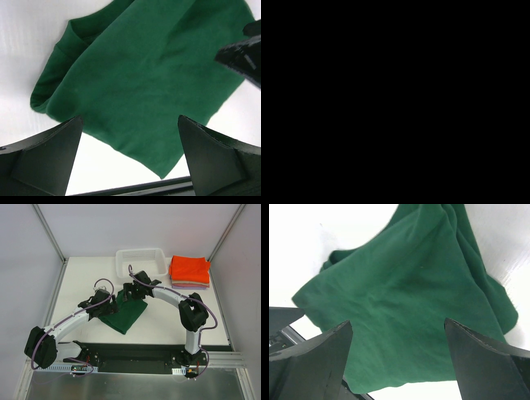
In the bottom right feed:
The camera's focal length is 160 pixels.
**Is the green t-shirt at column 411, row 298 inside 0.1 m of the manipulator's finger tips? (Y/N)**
Y

